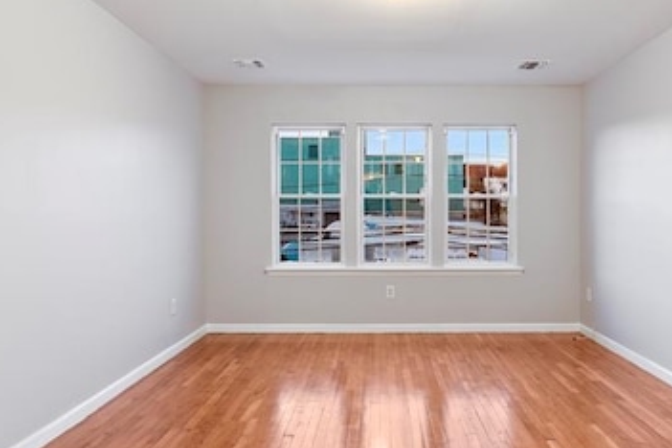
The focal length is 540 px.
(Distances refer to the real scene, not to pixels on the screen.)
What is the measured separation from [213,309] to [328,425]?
2927 mm

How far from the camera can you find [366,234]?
18.8 feet

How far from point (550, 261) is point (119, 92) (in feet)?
13.9

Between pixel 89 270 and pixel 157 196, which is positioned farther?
pixel 157 196

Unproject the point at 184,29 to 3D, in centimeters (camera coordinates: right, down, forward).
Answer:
(-105, -138, 400)

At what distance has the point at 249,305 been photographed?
573 cm

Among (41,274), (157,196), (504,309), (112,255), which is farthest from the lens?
(504,309)

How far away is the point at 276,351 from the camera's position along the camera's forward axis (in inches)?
194

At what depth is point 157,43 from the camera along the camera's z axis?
4.35 metres

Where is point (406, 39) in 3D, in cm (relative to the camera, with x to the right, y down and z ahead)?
(55, -138, 404)

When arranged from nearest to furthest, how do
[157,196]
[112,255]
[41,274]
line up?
[41,274], [112,255], [157,196]

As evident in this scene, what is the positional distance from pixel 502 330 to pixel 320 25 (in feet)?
11.5

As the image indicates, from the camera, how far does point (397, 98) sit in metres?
5.59

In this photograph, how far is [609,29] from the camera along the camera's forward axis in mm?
3731

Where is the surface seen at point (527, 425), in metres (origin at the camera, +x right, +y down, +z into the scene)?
(1.11, 1.16, 3.00)

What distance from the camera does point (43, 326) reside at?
3027mm

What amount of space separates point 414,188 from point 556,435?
3.24 m

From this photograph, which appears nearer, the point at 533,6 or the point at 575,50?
the point at 533,6

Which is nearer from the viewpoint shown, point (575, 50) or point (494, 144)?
point (575, 50)

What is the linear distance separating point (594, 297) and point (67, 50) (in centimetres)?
476

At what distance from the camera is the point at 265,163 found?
570 cm

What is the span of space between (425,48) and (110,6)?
224 cm

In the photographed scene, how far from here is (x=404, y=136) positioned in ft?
18.7
